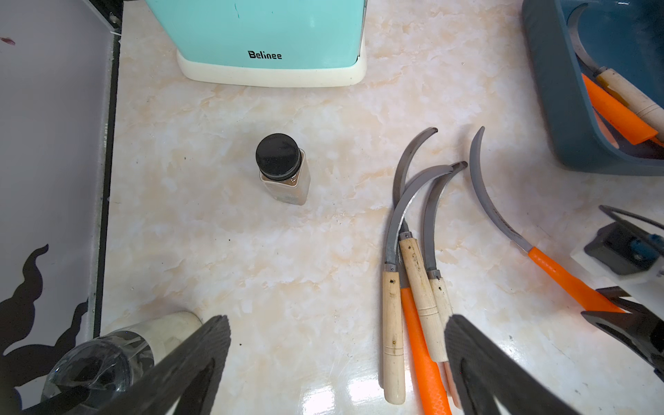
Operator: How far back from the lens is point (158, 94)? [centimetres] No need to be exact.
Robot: About 35cm.
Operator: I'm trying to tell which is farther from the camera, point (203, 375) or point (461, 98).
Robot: Point (461, 98) lies farther out.
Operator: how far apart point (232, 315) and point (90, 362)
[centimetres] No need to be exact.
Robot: Somewhere around 12cm.
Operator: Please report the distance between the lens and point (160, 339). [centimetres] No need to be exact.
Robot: Looks like 21cm.
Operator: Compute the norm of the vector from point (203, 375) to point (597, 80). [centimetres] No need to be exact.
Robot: roughly 60cm
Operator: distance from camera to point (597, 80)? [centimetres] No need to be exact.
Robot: Roughly 37cm.
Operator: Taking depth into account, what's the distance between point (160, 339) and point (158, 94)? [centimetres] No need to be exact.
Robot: Approximately 32cm.
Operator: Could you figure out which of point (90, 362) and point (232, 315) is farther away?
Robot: Point (232, 315) is more distant.
